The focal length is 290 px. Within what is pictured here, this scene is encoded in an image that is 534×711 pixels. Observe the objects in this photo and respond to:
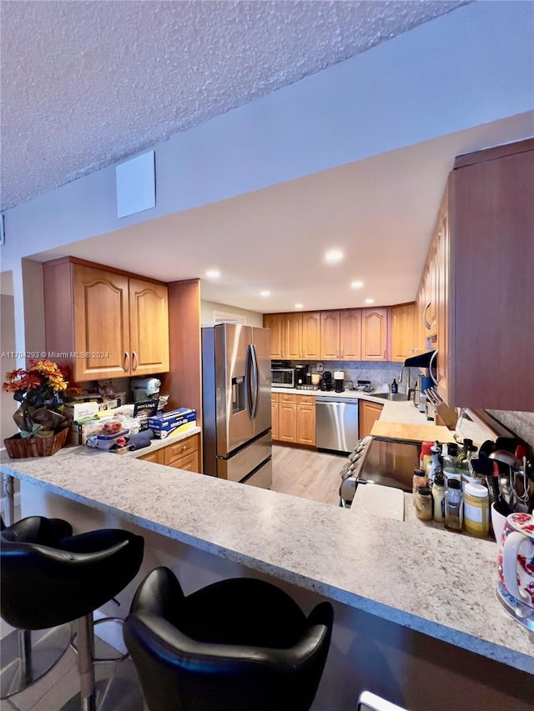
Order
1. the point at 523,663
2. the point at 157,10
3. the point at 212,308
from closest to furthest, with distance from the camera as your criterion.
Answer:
1. the point at 523,663
2. the point at 157,10
3. the point at 212,308

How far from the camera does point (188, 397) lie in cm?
260

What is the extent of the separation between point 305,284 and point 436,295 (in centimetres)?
161

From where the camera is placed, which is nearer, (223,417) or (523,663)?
(523,663)

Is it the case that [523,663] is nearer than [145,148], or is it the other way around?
[523,663]

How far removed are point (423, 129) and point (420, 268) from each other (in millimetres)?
1552

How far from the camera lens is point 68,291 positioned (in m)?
1.84

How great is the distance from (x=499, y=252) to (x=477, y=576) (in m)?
0.88

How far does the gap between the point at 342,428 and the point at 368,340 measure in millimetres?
1408

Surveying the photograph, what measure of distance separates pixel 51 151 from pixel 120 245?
1.55ft

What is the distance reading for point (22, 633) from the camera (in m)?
1.37

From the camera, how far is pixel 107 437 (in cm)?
185

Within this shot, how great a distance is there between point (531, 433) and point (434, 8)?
1.40m

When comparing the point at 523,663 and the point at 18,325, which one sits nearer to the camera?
the point at 523,663

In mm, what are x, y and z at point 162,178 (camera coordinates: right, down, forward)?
(-457, -772, 1251)

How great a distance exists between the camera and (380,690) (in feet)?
2.91

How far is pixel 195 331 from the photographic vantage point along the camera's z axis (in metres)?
2.53

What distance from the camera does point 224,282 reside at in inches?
104

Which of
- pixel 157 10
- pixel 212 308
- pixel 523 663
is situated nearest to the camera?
pixel 523 663

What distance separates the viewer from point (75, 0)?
0.73 metres

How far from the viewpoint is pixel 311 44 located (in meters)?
0.83

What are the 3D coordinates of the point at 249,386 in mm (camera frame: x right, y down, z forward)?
(-177, 319, 2961)

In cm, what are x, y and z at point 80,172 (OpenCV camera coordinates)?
(-95, -93, 146)
